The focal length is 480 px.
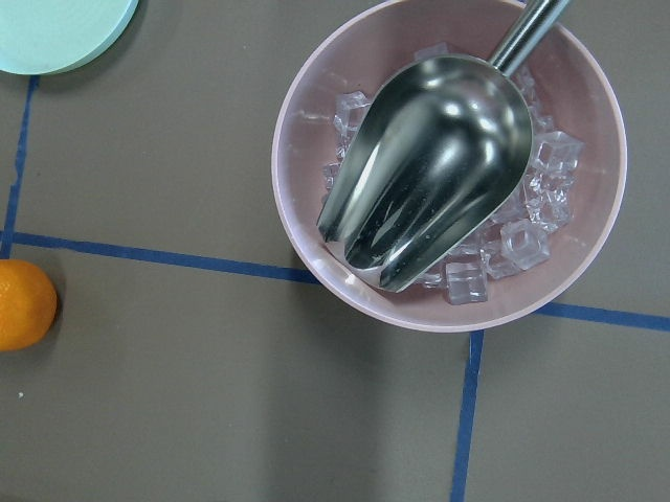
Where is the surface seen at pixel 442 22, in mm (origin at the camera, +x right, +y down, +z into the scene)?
(69, -148, 313)

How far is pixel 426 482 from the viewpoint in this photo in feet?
1.199

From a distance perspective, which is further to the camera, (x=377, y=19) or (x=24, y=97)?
(x=24, y=97)

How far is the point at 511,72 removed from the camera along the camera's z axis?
27.6 centimetres

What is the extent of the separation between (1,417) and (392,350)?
343 mm

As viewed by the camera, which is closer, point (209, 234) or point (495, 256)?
point (495, 256)

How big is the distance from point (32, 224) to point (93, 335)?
4.48 inches

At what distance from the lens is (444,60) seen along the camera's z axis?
28.0 cm

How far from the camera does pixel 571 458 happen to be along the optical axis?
0.352 meters

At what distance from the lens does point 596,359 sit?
35.4 cm

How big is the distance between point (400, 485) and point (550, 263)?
203 millimetres

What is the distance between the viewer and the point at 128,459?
39.9cm

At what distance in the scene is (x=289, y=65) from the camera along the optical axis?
1.314 feet

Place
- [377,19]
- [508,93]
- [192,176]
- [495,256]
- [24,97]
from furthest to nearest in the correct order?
[24,97] > [192,176] > [495,256] > [377,19] > [508,93]

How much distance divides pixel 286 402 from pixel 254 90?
0.843 feet

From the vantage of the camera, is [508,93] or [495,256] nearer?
[508,93]

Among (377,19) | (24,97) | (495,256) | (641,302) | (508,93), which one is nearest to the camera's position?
(508,93)

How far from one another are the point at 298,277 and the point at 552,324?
196 millimetres

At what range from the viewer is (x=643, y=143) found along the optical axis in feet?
1.175

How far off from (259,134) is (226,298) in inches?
5.45

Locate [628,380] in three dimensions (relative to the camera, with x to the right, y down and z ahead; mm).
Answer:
(213, 95, 350)

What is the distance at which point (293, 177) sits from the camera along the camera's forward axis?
31.4cm

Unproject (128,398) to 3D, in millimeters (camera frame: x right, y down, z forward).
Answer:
(-173, 125, 402)
